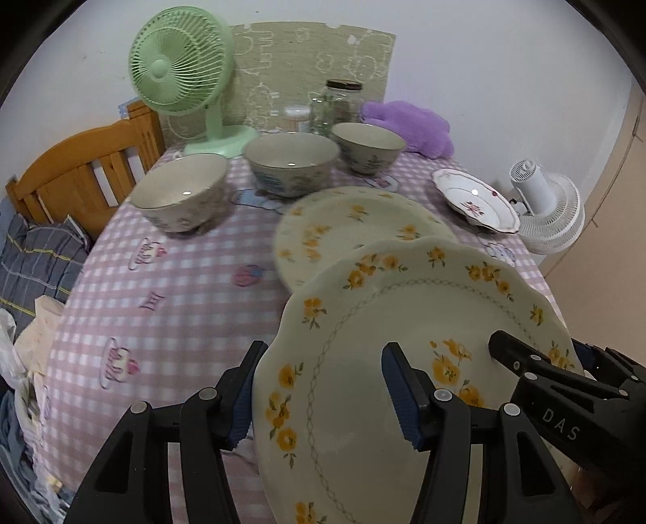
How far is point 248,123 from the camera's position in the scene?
488mm

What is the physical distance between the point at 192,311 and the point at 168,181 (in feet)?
0.59

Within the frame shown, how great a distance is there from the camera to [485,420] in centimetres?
6.1

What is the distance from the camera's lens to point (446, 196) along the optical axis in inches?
12.65

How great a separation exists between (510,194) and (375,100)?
1.968ft

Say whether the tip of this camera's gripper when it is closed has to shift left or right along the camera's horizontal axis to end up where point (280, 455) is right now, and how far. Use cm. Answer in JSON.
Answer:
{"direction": "left", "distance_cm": 1.8}

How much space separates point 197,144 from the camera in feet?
1.31

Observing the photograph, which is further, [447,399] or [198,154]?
[198,154]

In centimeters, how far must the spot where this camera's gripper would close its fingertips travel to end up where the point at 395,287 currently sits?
5.6

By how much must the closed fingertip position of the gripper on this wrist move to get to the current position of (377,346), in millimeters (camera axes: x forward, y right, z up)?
(4, 29, -2)

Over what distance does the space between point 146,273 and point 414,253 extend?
0.905 ft

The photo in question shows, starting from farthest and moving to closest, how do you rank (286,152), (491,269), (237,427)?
(286,152) → (491,269) → (237,427)

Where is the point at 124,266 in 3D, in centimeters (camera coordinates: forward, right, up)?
(23.2, -24.8, 1.9)

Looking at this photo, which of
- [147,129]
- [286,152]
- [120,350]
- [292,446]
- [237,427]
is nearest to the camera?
[237,427]

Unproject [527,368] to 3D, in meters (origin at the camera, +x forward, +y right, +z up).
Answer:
(0.094, 0.108, -0.046)

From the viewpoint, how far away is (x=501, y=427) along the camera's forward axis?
5.3 cm

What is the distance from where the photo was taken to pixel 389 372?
0.10 metres

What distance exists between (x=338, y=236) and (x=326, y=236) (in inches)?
0.57

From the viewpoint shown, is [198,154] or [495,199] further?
[495,199]

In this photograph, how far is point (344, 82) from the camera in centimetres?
35.2

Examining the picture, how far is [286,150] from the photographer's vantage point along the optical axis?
1.058 feet

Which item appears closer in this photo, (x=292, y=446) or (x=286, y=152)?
(x=292, y=446)

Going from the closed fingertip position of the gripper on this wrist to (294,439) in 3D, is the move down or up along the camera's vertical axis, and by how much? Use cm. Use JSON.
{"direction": "down", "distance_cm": 3.4}

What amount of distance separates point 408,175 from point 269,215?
0.891 feet

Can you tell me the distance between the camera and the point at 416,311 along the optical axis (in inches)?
5.79

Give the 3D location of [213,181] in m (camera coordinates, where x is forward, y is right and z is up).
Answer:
(0.267, -0.139, 0.124)

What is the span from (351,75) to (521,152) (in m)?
0.59
